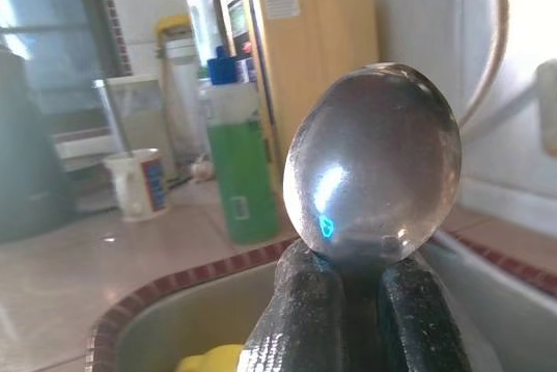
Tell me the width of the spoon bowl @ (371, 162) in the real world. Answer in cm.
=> approximately 3.5 cm
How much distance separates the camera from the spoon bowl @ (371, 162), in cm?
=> approximately 7.9 cm
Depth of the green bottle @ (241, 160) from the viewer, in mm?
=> approximately 433 mm
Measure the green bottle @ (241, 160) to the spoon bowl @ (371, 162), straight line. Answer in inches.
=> approximately 14.6 in
